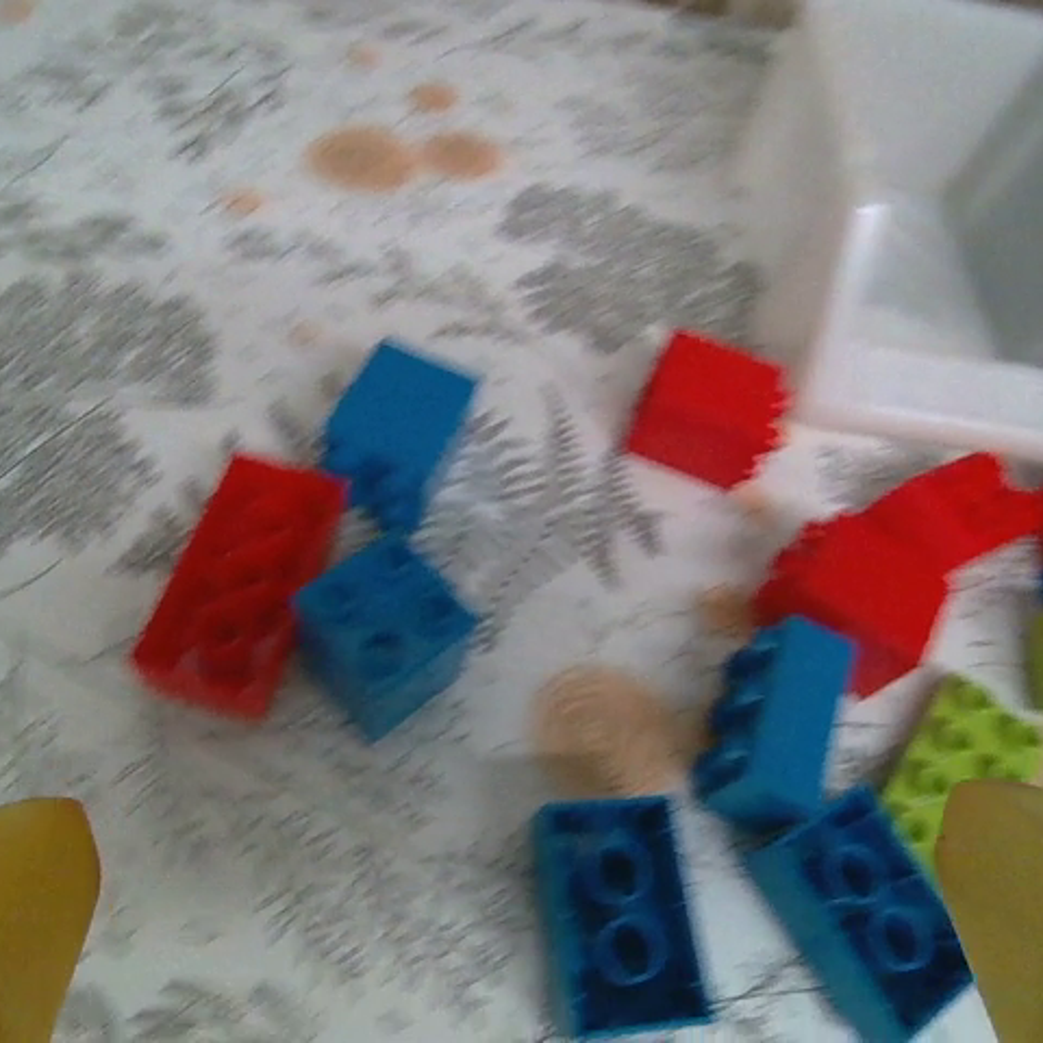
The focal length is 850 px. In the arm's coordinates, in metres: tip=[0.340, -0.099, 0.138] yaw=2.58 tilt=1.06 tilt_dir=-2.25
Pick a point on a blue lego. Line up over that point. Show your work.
Blue lego: pixel (759, 776)
Going straight down, the gripper lands at: (409, 965)
Offset right in the image ≈ 0.077 m
Offset up in the image ≈ 0.037 m
Image right, in the arm's axes = (cos(yaw), sin(yaw)) = (cos(2.58), sin(2.58)) = (-0.846, 0.533)
Image up, in the arm's axes = (-sin(yaw), cos(yaw)) = (-0.533, -0.846)
Move = offset right × image right + offset up × image up = 0.077 × (-0.846, 0.533) + 0.037 × (-0.533, -0.846) = (-0.085, 0.010) m
Target = tip + move = (0.340, -0.099) + (-0.085, 0.010) = (0.255, -0.089) m
Length of the move = √((-0.085)² + 0.010²) = 0.086 m
Lined up already (within 0.02 m)? 0.086 ≥ 0.02, so no
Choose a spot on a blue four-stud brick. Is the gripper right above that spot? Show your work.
Blue four-stud brick: pixel (396, 422)
Going straight down, the gripper lands at: (409, 965)
Offset right in the image ≈ -0.013 m
Offset up in the image ≈ 0.128 m
Image right, in the arm's axes = (cos(yaw), sin(yaw)) = (cos(2.58), sin(2.58)) = (-0.846, 0.533)
Image up, in the arm's axes = (-sin(yaw), cos(yaw)) = (-0.533, -0.846)
Move = offset right × image right + offset up × image up = -0.013 × (-0.846, 0.533) + 0.128 × (-0.533, -0.846) = (-0.057, -0.115) m
Target = tip + move = (0.340, -0.099) + (-0.057, -0.115) = (0.283, -0.214) m
Length of the move = √((-0.057)² + (-0.115)²) = 0.128 m
Lined up (within 0.02 m)? 0.128 ≥ 0.02, so no
